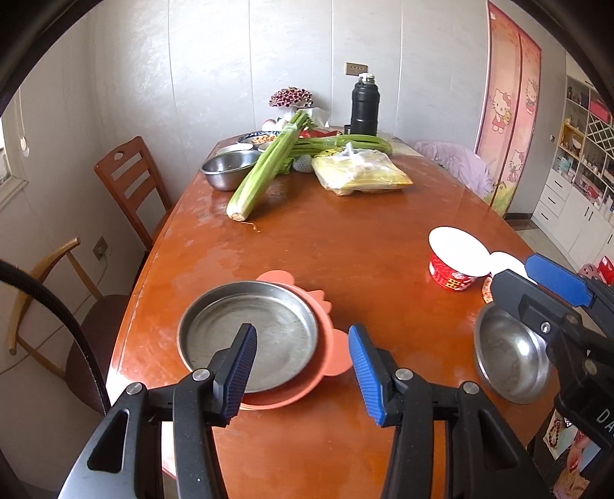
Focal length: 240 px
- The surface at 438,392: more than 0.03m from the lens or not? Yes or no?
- yes
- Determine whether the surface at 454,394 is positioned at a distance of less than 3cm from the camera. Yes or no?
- no
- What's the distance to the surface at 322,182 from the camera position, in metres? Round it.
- 0.50m
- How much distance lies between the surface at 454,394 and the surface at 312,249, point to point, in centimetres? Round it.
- 32cm
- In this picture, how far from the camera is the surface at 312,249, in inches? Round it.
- 15in
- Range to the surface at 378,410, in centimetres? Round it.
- 7cm
